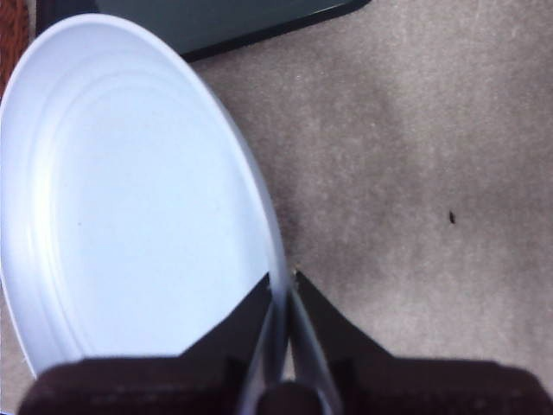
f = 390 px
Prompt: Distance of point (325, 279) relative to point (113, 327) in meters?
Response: Roughly 0.113 metres.

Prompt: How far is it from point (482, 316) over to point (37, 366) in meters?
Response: Roughly 0.225 metres.

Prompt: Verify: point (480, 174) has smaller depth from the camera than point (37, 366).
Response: Yes.

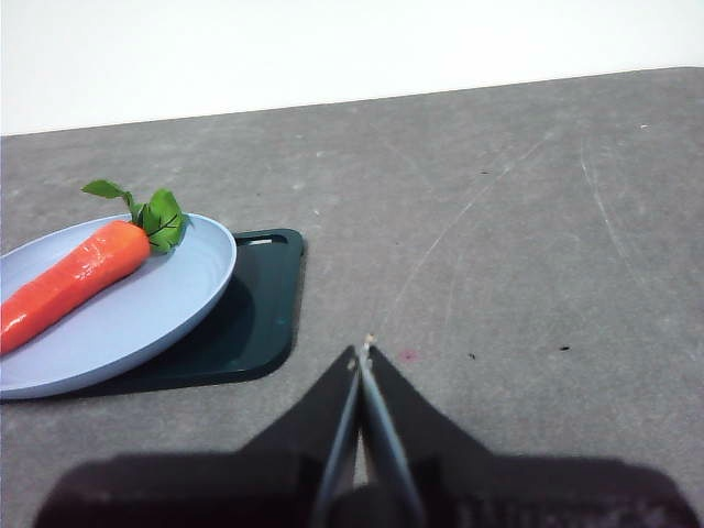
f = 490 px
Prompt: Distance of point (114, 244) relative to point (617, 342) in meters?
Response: Roughly 0.334 metres.

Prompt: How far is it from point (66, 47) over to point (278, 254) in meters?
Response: Roughly 0.548 metres.

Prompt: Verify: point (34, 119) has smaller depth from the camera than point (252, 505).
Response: No.

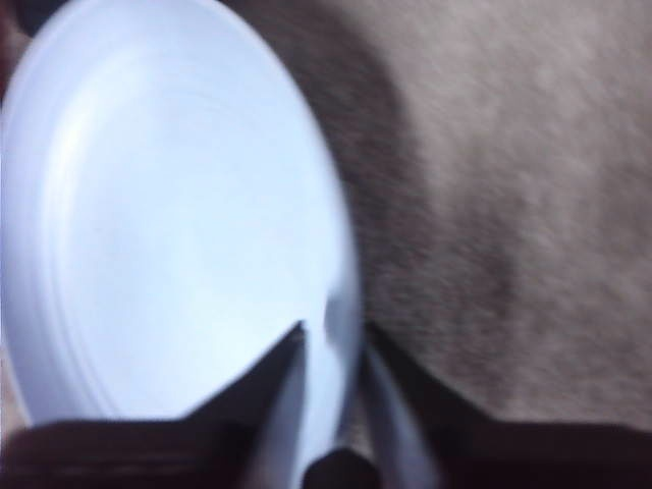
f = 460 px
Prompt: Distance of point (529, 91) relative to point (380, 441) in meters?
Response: Roughly 0.089 metres.

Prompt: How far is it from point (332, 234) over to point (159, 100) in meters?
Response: Roughly 0.092 metres.

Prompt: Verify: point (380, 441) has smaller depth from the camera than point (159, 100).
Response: Yes.

